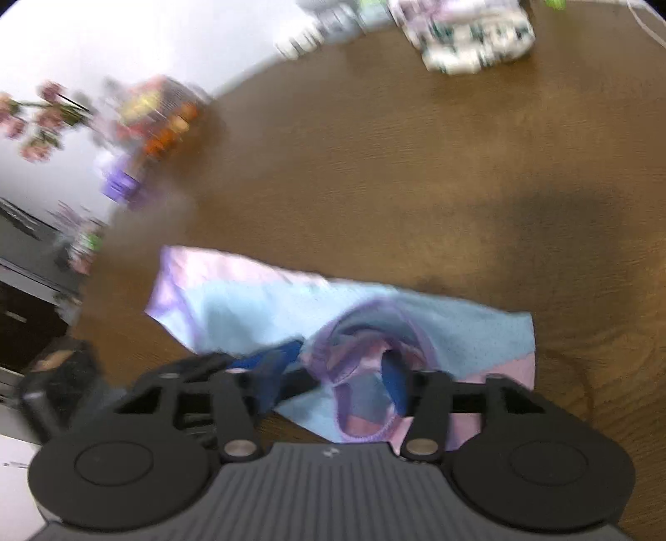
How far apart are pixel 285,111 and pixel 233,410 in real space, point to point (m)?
0.423 m
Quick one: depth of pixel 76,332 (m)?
0.658 m
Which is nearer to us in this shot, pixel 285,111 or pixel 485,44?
pixel 485,44
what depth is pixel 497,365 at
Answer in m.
0.154 m
